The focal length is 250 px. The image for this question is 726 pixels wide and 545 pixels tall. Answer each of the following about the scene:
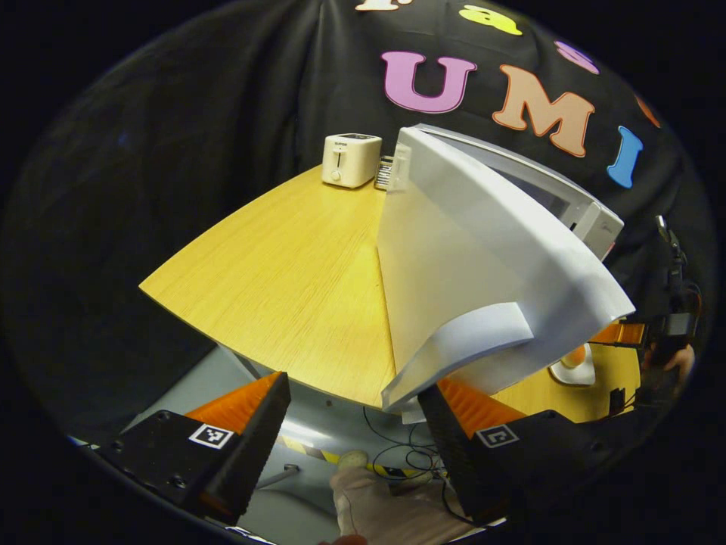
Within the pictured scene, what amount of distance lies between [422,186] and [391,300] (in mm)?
166

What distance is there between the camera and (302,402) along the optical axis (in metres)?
0.812

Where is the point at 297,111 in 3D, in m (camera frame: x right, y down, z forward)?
(-0.244, -0.708, 0.712)

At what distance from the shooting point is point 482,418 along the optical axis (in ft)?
0.261

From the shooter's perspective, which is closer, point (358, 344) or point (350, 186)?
point (358, 344)

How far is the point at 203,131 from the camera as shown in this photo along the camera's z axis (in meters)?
0.424

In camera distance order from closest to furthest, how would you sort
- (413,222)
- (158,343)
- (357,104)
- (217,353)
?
(413,222), (158,343), (357,104), (217,353)

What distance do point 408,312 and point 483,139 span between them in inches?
28.88

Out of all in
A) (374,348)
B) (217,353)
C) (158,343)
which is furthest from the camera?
(217,353)

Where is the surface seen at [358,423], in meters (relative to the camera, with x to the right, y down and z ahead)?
(-0.010, 0.677, 0.783)

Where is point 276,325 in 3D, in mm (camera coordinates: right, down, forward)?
(-109, 75, 285)

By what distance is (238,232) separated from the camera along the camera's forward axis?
42.3 cm

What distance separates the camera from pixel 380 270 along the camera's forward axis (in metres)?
0.394

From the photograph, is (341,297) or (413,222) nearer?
(413,222)

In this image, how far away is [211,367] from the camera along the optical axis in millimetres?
808

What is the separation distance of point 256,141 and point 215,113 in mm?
250

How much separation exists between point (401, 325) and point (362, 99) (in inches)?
34.16

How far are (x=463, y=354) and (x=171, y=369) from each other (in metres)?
0.992

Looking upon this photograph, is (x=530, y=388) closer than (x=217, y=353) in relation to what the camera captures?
Yes

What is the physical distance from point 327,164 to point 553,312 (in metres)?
0.671

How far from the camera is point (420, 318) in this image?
20.6 cm

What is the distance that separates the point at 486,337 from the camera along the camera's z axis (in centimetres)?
8.2

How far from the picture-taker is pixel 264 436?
3.11 inches
